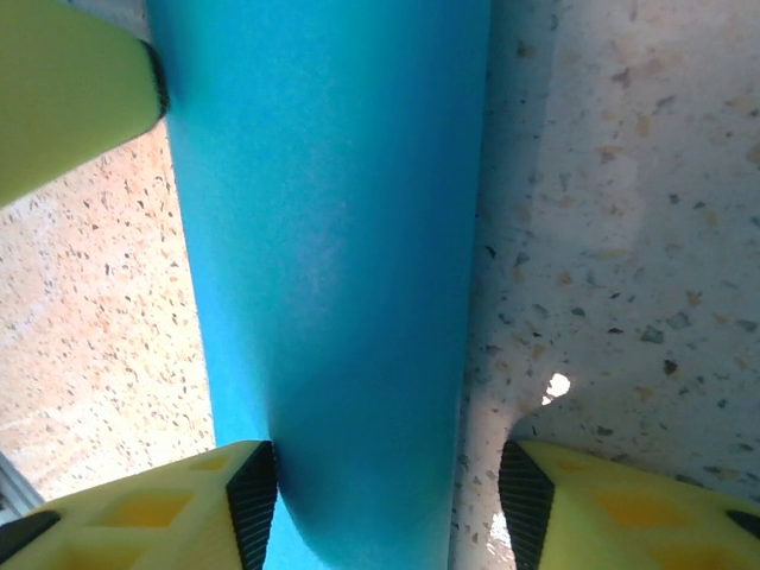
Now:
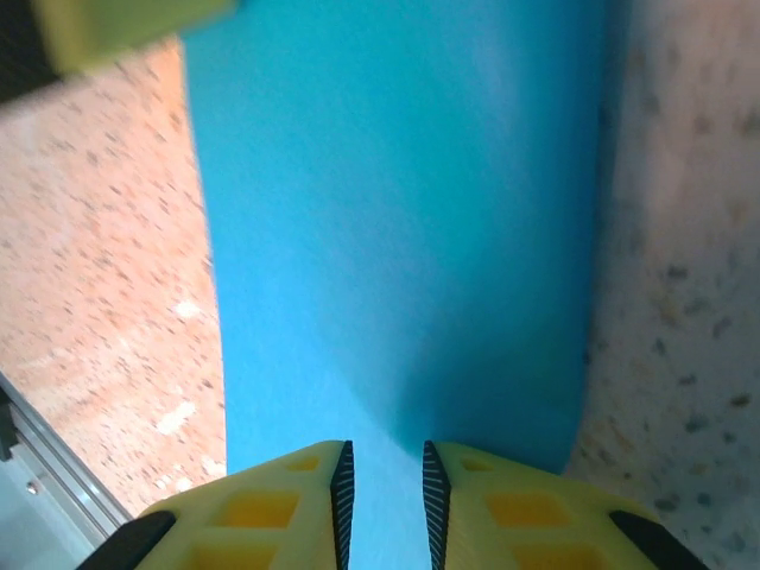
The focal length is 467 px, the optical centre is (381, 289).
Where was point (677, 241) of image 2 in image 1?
[603, 408]
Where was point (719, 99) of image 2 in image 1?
[624, 314]
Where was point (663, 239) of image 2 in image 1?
[592, 405]
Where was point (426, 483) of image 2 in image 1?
on the gripper
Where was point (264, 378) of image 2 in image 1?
hidden
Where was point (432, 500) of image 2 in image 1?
on the gripper
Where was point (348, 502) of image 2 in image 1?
on the gripper
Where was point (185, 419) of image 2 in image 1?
hidden
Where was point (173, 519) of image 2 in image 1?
on the gripper
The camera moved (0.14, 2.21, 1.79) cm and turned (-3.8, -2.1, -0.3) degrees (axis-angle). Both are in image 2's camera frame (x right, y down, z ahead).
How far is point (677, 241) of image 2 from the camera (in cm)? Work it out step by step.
Match in image 1: (603, 408)
Lens distortion: small
Without the rotation = (603, 408) rotated by (3.8, 2.1, 0.3) degrees = (620, 379)
Shift in y = 379 - 241 = 138 px
Pixels from centre = 379 - 289 = 90 px
Depth = (focal length × move down - pixels from centre × move ahead) / shift = (467 × 2.21 - 90 × 1.79) / 138 = (1032.07 - 161.1) / 138 = 870.97 / 138 = 6.3 cm
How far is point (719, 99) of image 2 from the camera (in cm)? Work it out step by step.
Match in image 1: (624, 314)
Lens distortion: small
Without the rotation = (624, 314) rotated by (3.8, 2.1, 0.3) degrees = (646, 285)
Shift in y = 285 - 99 = 186 px
Pixels from centre = 285 - 289 = -4 px
Depth = (focal length × move down - pixels from centre × move ahead) / shift = (467 × 2.21 - (-4) × 1.79) / 186 = (1032.07 - (-7.16)) / 186 = 1039.23 / 186 = 5.6 cm
